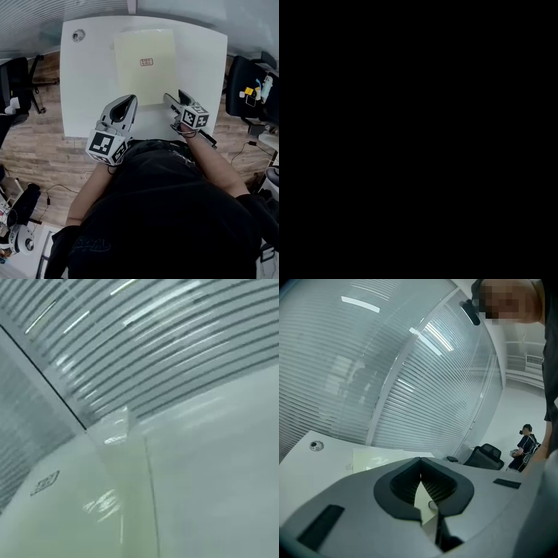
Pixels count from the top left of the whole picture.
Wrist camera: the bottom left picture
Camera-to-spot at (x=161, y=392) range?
0.399 meters, roughly.
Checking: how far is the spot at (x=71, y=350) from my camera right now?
About 0.372 meters from the camera.
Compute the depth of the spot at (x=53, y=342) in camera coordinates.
The depth is 0.365 meters.
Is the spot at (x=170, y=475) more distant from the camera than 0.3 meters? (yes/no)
No.
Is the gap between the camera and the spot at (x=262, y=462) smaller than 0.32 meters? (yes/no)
Yes.
